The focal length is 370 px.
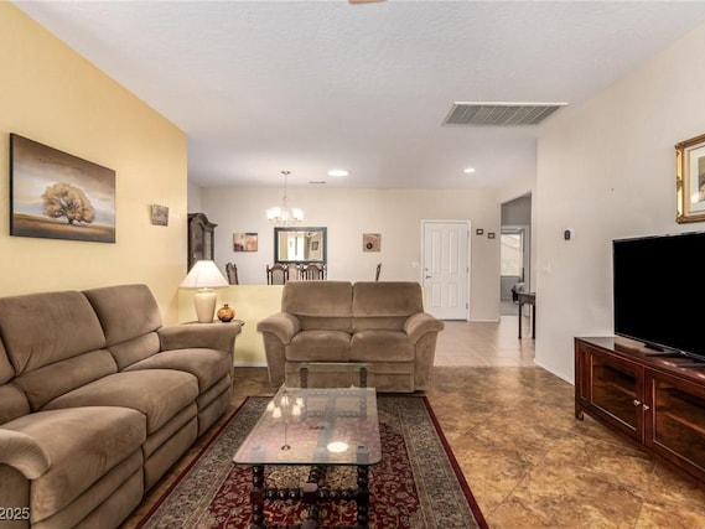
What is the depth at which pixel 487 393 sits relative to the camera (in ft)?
11.1

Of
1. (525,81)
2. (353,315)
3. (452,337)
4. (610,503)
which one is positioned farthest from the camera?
(452,337)

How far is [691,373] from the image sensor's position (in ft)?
6.24

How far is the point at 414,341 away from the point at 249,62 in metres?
2.57

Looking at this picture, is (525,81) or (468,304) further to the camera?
(468,304)

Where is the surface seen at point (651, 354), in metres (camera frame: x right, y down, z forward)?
(1.85, 0.56, 2.29)

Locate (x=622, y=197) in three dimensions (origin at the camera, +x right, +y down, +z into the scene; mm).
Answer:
(2135, -528, 2931)

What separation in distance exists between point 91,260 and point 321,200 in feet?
16.2

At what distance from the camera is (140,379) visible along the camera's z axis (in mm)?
2132

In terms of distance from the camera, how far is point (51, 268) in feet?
7.77

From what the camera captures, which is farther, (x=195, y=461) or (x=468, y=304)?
(x=468, y=304)

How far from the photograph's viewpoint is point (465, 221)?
7.43 meters

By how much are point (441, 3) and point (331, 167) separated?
3.68m

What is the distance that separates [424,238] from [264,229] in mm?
3155

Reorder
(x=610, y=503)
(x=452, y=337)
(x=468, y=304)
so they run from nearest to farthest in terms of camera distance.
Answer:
(x=610, y=503) → (x=452, y=337) → (x=468, y=304)

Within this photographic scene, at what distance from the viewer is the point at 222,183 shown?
7.01 meters

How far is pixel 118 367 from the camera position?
2.44m

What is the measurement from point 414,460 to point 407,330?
146 centimetres

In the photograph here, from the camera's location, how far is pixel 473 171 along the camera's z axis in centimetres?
585

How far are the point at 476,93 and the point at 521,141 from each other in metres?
1.62

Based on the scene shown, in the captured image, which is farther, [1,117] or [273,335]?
[273,335]

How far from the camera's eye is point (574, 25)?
2.19 m

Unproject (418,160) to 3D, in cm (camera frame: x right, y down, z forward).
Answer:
(92, -145, 522)
